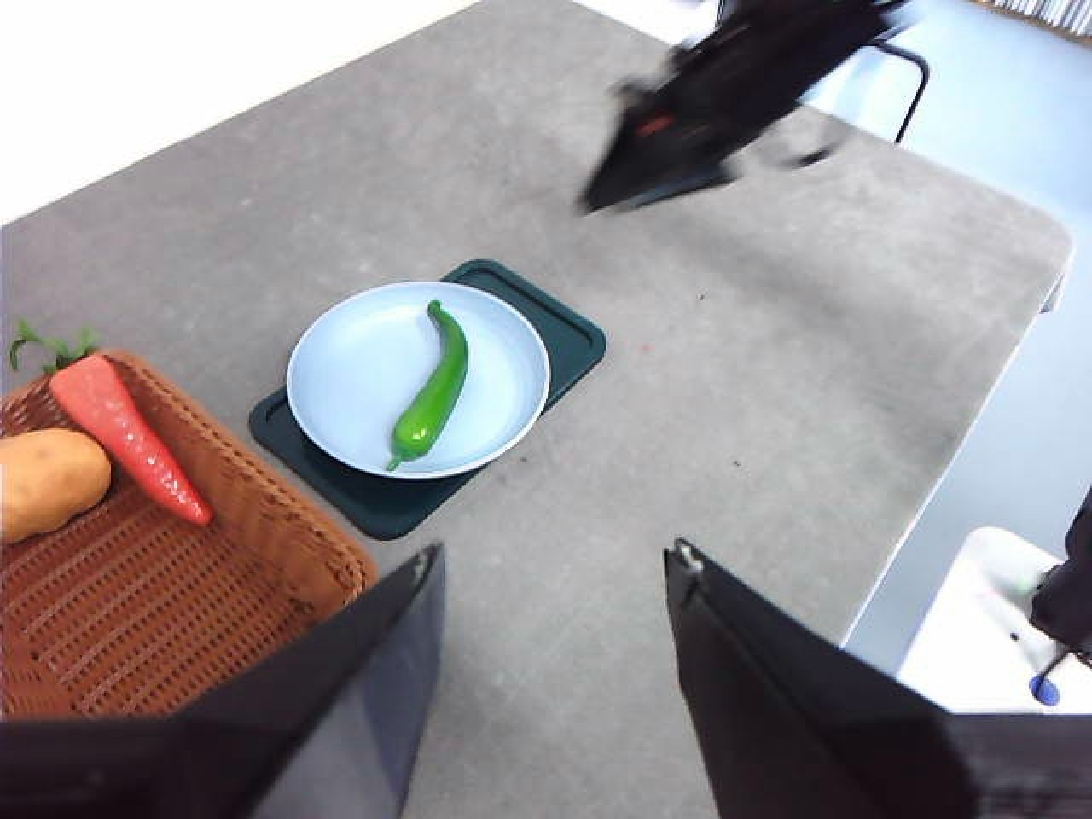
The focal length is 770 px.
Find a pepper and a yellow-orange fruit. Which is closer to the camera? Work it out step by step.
Pepper: pixel (430, 389), depth ≈ 60.1 cm
Yellow-orange fruit: pixel (50, 483), depth ≈ 48.4 cm
Depths: 48.4 < 60.1
Closer: yellow-orange fruit
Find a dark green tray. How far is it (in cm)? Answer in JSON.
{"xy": [555, 333], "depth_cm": 67.1}
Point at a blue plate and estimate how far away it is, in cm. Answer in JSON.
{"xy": [343, 365], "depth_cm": 63.2}
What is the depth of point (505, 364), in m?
0.645
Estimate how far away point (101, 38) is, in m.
0.693
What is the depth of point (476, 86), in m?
0.912
